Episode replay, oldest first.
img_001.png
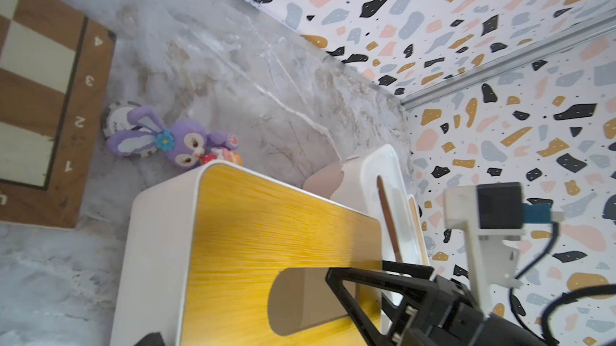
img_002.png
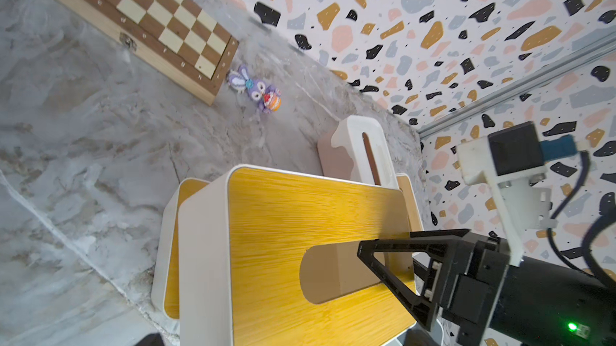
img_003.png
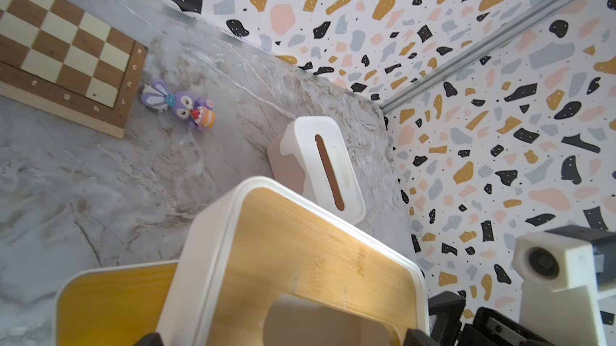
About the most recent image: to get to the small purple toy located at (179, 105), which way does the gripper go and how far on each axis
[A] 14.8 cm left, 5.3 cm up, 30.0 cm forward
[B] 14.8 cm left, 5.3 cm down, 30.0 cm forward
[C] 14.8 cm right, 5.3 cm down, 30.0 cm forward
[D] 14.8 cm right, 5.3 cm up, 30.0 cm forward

[A]

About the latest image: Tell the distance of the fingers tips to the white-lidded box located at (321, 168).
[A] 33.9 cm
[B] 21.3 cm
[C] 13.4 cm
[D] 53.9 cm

[A]

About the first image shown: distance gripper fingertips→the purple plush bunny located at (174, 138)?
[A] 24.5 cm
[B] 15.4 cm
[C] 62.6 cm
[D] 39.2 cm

[B]

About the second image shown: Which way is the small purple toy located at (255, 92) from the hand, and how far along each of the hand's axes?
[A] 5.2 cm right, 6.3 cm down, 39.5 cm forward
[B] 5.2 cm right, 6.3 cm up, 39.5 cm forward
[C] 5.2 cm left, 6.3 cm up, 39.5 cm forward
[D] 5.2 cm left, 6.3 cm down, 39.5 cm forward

[C]

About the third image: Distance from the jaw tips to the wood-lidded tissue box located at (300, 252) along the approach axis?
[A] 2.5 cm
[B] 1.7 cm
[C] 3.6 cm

[C]

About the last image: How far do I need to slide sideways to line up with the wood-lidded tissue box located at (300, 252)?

0.7 cm right

